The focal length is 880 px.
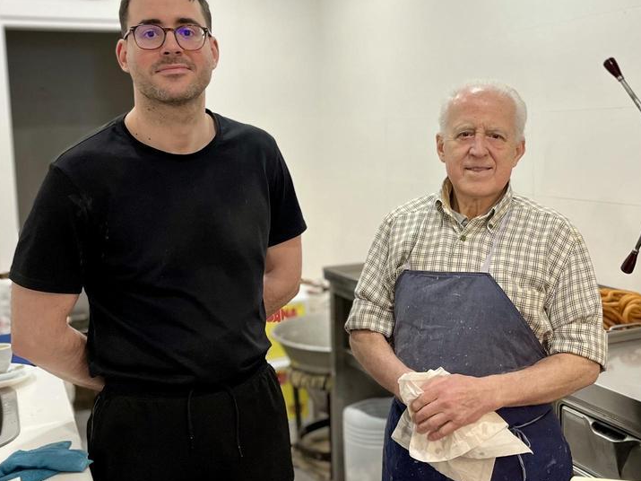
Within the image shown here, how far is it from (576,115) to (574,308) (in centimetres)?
129

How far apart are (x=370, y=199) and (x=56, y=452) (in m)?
2.84

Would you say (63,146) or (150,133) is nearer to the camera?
(150,133)

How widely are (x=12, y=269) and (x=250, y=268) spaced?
1.42 ft

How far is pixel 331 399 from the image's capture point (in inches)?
135

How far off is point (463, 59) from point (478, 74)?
117 mm

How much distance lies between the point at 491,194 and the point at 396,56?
2333mm

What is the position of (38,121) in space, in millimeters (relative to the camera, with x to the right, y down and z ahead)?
(-1868, -790, 6019)

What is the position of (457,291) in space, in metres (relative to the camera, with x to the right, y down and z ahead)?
(0.27, 0.10, 1.70)

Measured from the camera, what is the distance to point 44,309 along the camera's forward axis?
1.63 meters

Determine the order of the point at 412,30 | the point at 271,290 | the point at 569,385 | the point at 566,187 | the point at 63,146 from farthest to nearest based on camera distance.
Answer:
the point at 63,146 > the point at 412,30 > the point at 566,187 > the point at 271,290 > the point at 569,385

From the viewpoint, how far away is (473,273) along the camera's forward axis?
170 cm

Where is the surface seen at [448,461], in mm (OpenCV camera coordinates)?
(243, 419, 1641)

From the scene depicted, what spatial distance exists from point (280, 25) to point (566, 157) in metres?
2.38

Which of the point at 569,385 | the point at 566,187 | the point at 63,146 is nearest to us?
the point at 569,385

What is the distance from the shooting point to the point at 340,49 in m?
4.59

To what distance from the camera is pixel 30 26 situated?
4.46m

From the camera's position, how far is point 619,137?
2577mm

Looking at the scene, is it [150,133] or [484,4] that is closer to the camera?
[150,133]

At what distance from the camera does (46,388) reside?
2.06 m

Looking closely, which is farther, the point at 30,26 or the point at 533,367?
the point at 30,26

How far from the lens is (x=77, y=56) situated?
6.03m

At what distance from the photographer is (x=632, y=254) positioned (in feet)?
6.96
